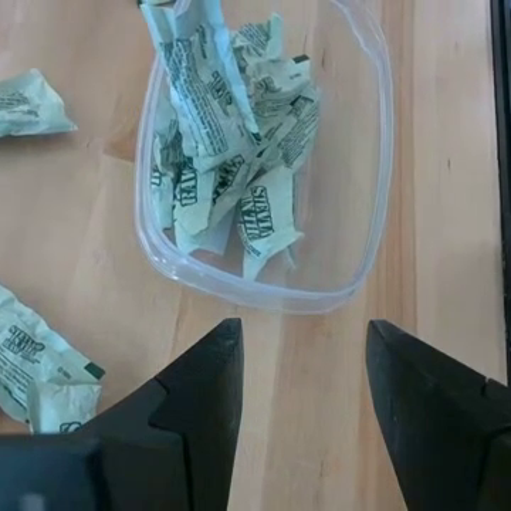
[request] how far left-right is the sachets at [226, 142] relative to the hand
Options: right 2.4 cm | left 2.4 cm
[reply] left 2.4 cm
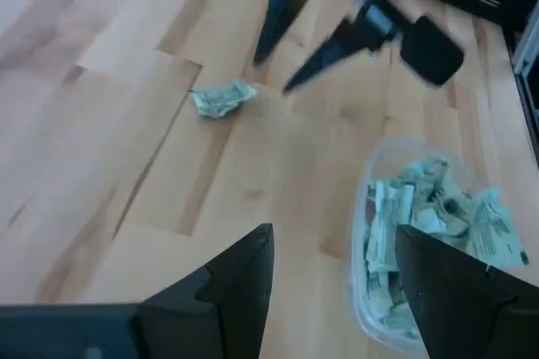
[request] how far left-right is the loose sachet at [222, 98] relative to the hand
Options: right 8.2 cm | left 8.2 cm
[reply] left 8.2 cm
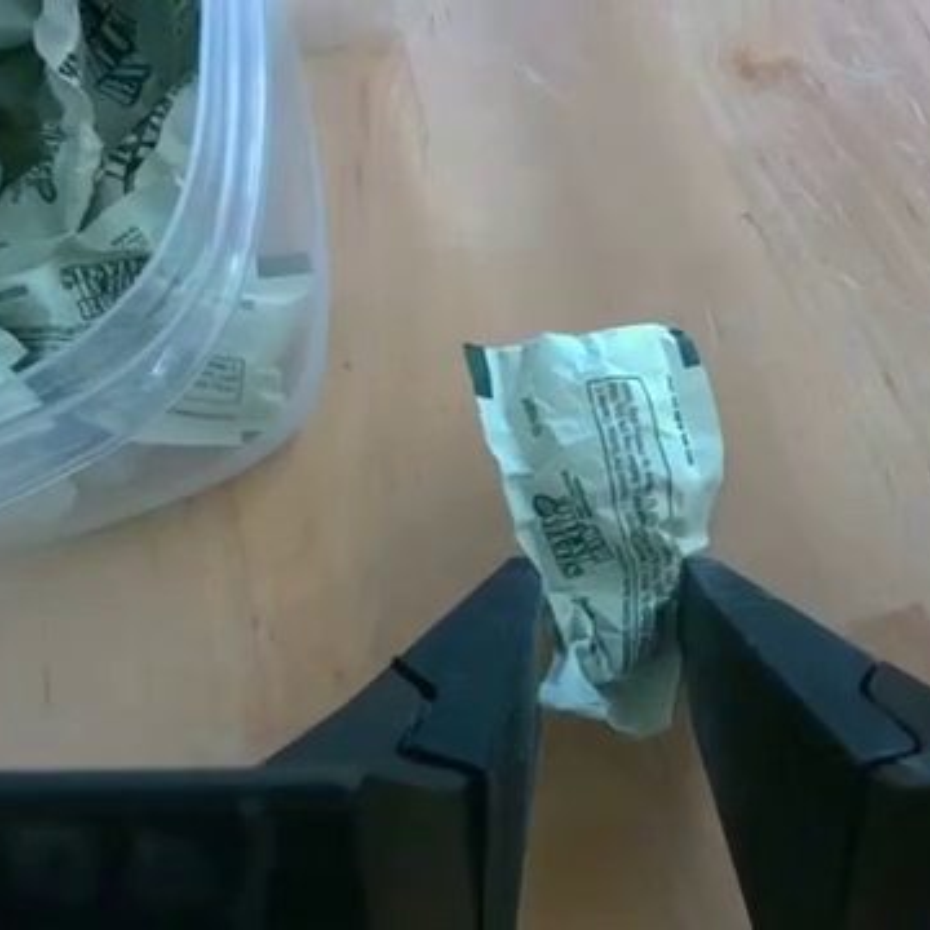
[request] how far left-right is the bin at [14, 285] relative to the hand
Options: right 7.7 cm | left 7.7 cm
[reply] left 7.7 cm
